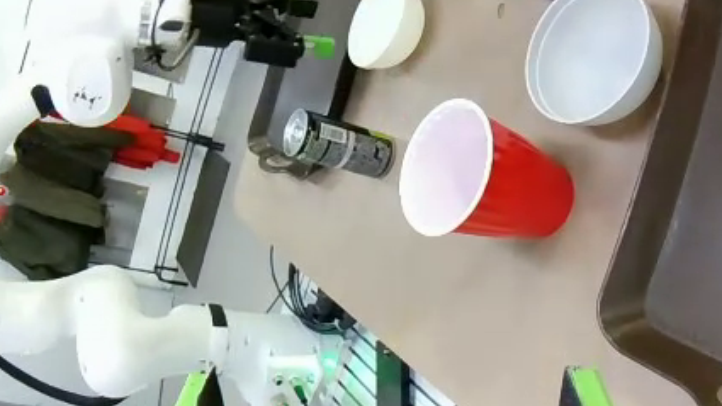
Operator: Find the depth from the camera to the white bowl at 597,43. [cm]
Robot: 46 cm.
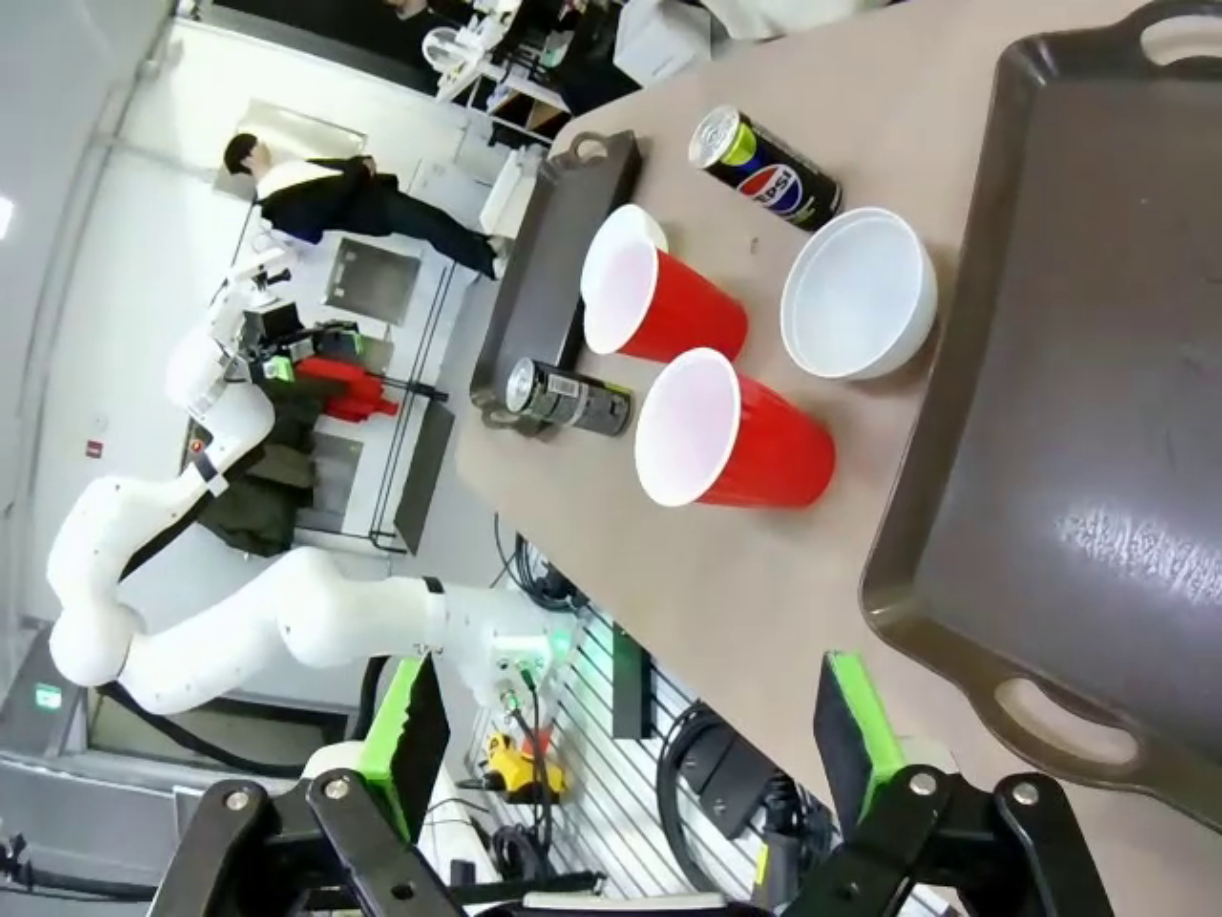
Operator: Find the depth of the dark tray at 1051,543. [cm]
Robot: 31 cm.
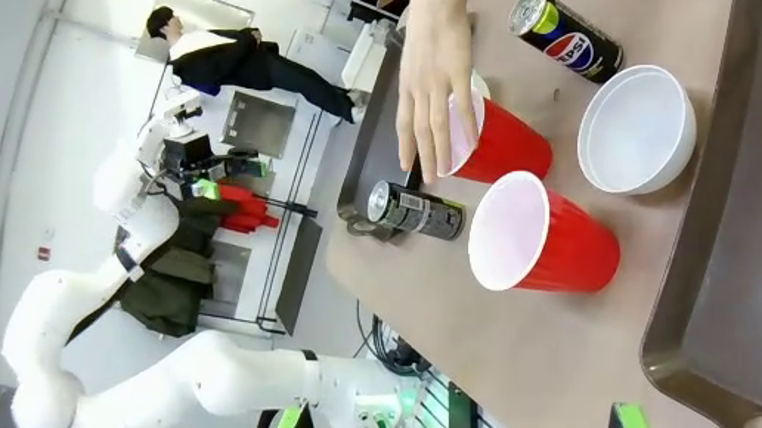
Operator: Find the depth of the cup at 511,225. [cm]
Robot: 46 cm.
